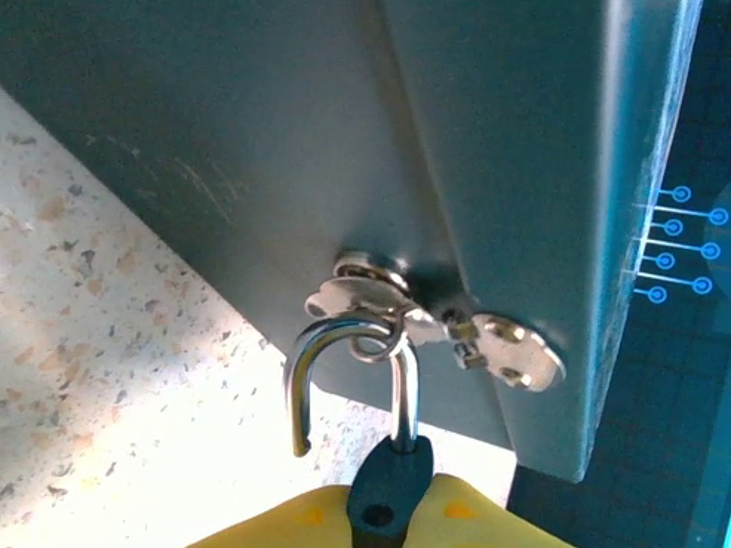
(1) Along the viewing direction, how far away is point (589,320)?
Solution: about 6.5 cm
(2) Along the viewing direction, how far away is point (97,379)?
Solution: about 9.7 cm
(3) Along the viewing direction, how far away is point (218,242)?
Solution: about 9.2 cm
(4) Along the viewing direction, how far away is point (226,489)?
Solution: about 13.5 cm
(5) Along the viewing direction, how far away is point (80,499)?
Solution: about 9.8 cm
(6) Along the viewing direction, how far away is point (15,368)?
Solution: about 8.3 cm
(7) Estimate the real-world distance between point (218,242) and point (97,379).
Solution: about 3.2 cm
